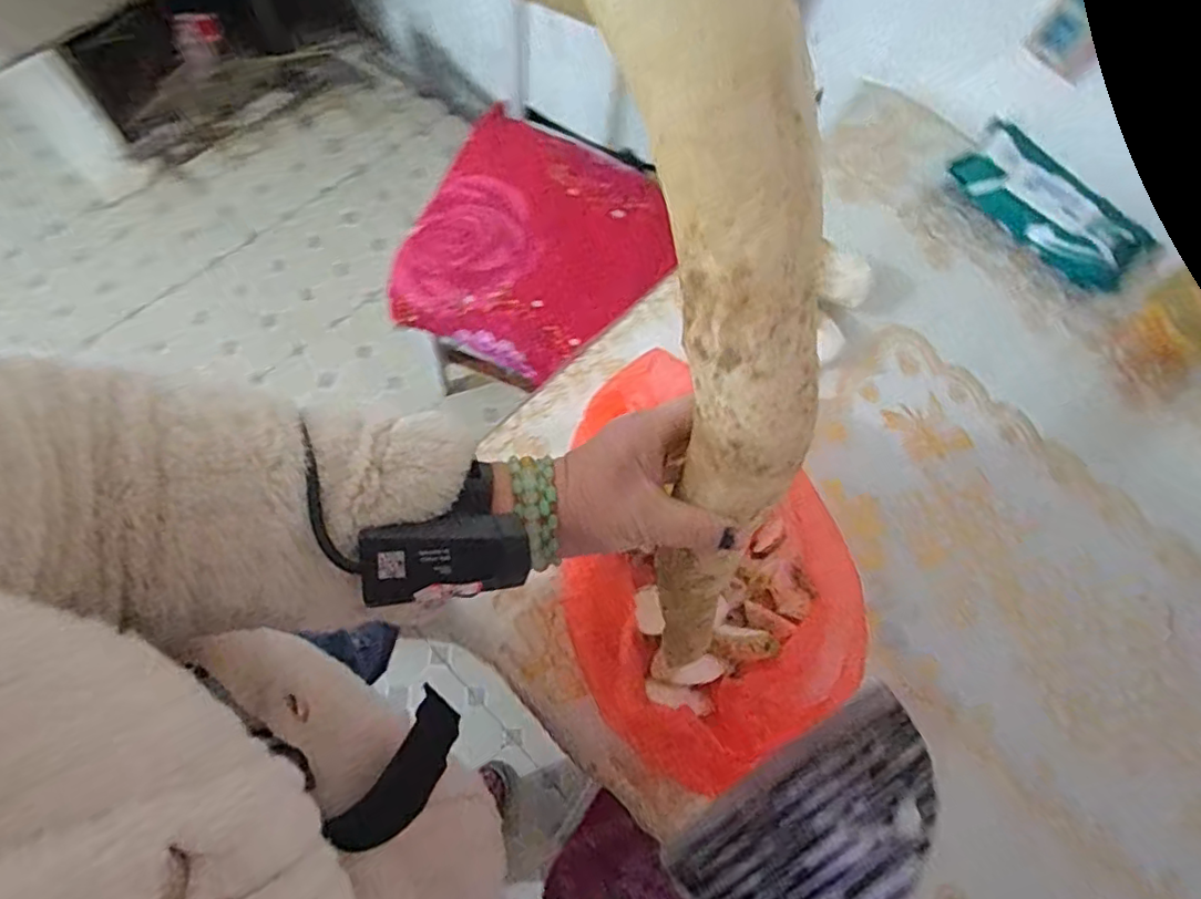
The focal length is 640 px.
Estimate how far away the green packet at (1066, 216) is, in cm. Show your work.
Endpoints: (966, 152), (1125, 278)
Physical size: about 22.6 cm
Apparent size = sqrt((1125 - 966)^2 + (278 - 152)^2) = 203 px
Distance from the camera = focal length * physical size / apparent size = 640 * 22.6 / 203 = 71.3 cm
